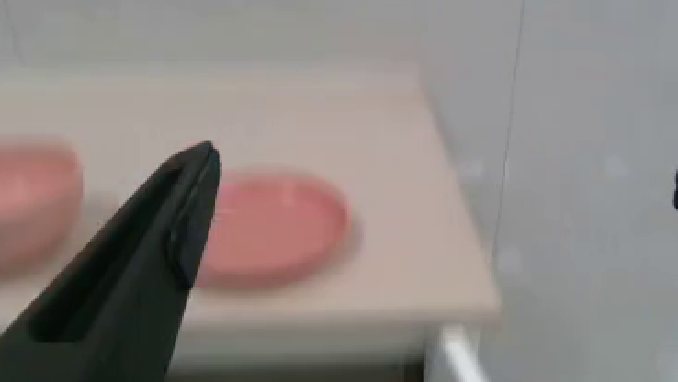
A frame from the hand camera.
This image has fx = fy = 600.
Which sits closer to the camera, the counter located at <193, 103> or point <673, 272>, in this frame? the counter located at <193, 103>
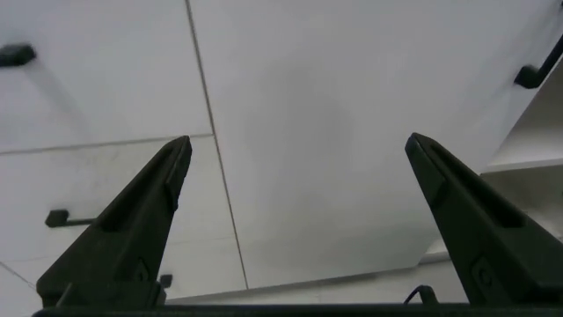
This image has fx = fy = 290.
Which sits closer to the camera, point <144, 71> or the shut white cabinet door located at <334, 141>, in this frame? point <144, 71>
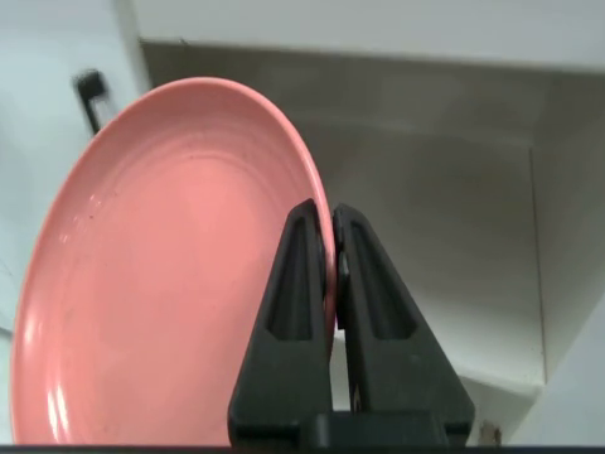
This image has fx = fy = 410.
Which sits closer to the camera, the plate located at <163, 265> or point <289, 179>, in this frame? point <289, 179>
